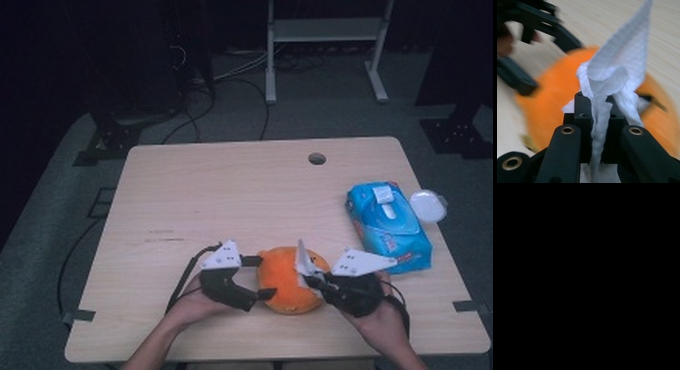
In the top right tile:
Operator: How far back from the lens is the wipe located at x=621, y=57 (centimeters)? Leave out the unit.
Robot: 10.0
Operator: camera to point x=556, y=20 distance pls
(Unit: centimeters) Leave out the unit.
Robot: 18.2
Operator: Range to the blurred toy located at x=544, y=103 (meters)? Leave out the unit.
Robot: 0.121
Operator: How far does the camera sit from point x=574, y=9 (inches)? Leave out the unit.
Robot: 16.1
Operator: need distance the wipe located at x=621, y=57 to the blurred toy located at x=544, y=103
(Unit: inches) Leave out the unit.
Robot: 2.5
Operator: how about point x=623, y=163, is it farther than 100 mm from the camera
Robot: No.
